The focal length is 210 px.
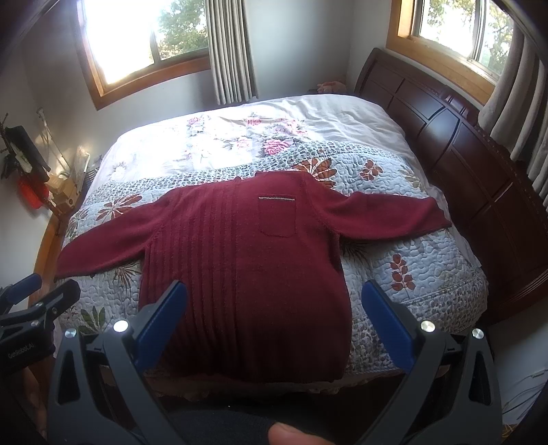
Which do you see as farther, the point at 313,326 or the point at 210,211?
the point at 210,211

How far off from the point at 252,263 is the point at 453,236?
0.61 meters

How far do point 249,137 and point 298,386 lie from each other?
1.14 metres

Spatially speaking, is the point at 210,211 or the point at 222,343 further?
the point at 210,211

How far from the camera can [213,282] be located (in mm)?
392

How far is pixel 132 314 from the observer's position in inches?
15.06

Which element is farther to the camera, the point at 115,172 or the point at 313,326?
the point at 115,172

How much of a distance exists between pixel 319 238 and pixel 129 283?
18.84 inches

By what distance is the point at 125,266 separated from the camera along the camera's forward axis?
0.44 m

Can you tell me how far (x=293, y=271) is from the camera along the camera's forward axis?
0.42 m

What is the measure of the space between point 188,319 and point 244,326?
11.1 centimetres

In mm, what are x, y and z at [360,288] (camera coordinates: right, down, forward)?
(212, 158, 483)

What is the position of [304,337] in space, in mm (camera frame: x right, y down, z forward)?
(59, 225, 379)

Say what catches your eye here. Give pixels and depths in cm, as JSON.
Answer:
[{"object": "pocket", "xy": [276, 219], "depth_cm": 47.8}, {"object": "dark wood headboard", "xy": [445, 137], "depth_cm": 70.9}]

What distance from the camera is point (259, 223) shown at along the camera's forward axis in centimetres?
46.4

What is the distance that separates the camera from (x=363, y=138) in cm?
91.9

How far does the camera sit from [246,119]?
1.14 metres

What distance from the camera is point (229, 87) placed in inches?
61.72
